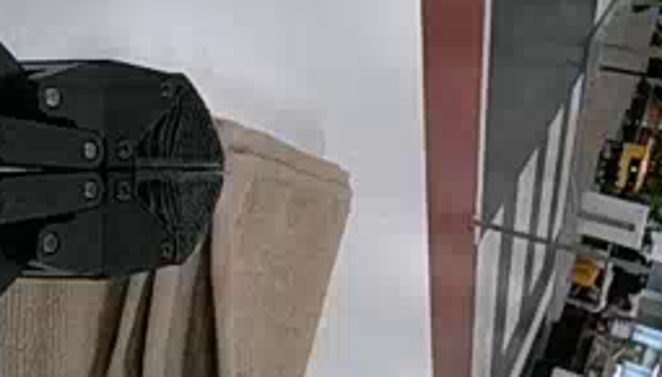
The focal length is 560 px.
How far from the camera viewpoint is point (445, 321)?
379.4 cm

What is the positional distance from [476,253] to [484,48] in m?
1.586

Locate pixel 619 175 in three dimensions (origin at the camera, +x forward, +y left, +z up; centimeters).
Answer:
(863.2, -471.4, 20.9)

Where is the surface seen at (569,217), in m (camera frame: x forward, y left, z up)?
(7.624, -3.398, -0.409)

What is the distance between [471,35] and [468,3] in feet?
0.615

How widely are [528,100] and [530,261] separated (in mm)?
2345

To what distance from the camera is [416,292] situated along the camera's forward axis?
704 millimetres

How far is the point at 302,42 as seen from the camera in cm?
39.3

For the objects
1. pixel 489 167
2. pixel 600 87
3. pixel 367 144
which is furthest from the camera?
pixel 600 87

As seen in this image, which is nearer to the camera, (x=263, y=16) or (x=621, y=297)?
(x=263, y=16)

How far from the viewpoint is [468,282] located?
13.428 ft

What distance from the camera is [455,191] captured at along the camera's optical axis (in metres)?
3.324

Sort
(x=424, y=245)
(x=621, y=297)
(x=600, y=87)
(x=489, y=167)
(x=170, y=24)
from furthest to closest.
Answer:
1. (x=621, y=297)
2. (x=600, y=87)
3. (x=489, y=167)
4. (x=424, y=245)
5. (x=170, y=24)

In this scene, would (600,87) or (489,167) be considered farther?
(600,87)

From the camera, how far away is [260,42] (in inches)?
14.17

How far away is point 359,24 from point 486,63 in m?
3.044

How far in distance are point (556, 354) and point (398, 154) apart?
9681 millimetres

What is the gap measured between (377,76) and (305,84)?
0.340 feet

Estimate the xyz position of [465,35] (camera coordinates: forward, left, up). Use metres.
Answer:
(2.865, -0.713, 0.808)

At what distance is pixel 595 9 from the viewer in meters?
6.096

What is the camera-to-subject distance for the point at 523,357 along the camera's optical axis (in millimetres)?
7061

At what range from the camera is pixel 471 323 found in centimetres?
444.1

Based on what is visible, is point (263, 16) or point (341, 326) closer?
point (263, 16)
